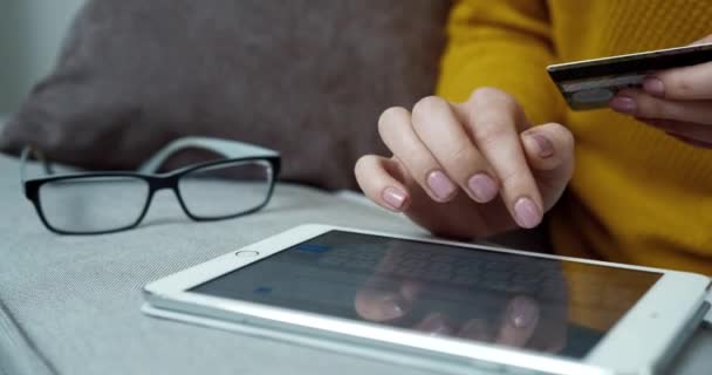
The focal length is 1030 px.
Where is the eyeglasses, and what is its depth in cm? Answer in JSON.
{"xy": [139, 189], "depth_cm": 58.2}
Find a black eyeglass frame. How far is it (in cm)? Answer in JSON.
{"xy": [157, 179], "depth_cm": 53.3}
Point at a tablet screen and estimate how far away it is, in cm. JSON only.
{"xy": [443, 291], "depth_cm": 38.1}
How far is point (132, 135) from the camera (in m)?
0.628
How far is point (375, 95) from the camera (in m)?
0.622
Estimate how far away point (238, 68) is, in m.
0.626
